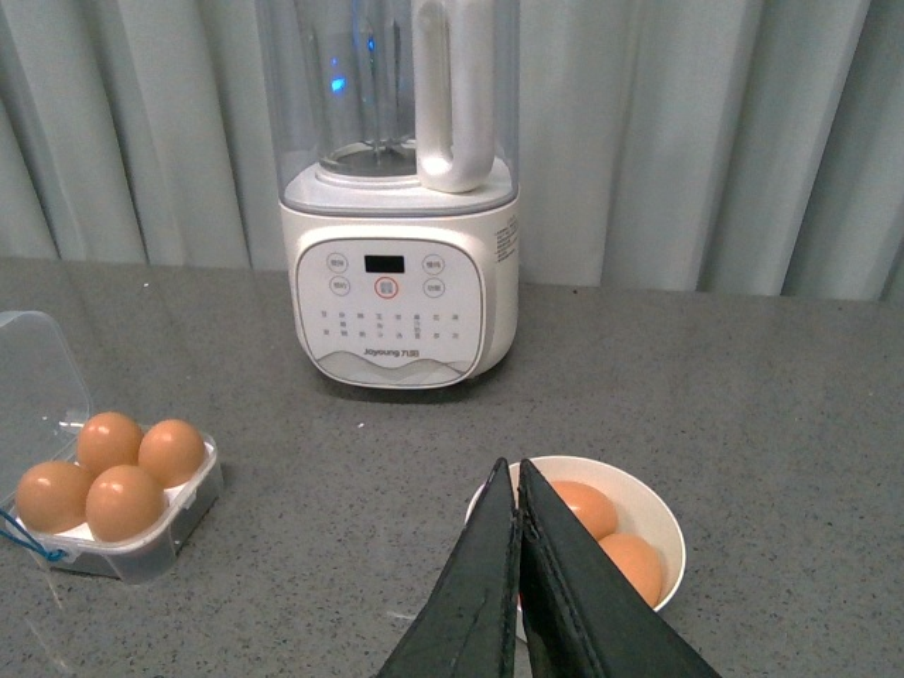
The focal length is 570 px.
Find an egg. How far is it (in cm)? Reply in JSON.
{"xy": [51, 490], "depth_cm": 33.0}
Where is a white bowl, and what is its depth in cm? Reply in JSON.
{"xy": [644, 516], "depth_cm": 32.8}
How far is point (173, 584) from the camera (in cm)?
33.6
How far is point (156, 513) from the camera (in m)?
0.34
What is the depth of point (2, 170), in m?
0.72
